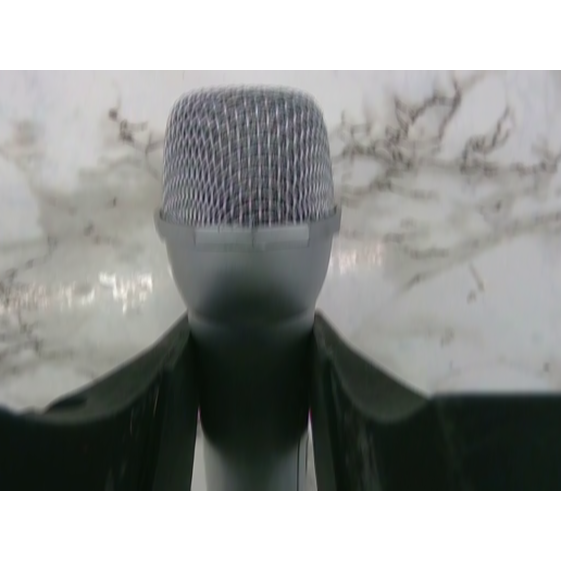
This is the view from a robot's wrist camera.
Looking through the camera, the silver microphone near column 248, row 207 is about 10.2 cm away.
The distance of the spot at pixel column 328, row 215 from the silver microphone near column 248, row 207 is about 2.4 cm.
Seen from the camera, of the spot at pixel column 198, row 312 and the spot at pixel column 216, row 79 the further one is the spot at pixel column 216, row 79.
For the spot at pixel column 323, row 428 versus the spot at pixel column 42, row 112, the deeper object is the spot at pixel column 42, row 112.
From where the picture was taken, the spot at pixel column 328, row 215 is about 11.5 cm away.
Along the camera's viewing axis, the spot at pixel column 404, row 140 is 18.4 cm out.
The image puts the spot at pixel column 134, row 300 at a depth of 17.3 cm.
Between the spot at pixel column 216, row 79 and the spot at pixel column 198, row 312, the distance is 10.6 cm.
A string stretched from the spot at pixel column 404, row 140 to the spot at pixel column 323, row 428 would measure 13.8 cm.
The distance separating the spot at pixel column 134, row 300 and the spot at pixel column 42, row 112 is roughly 8.2 cm.
